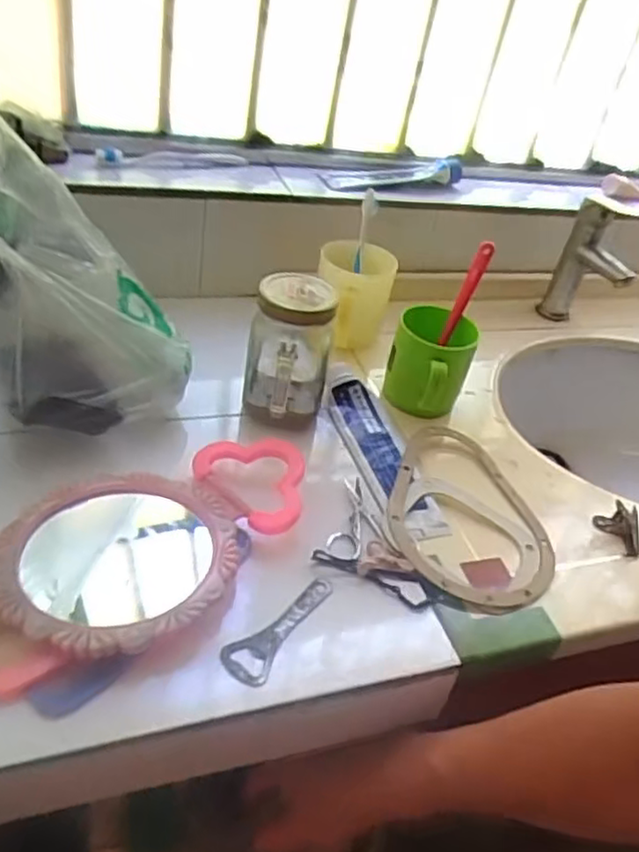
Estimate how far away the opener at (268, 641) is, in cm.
48.6
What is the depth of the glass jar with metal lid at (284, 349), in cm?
63.2
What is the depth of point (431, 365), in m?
0.670
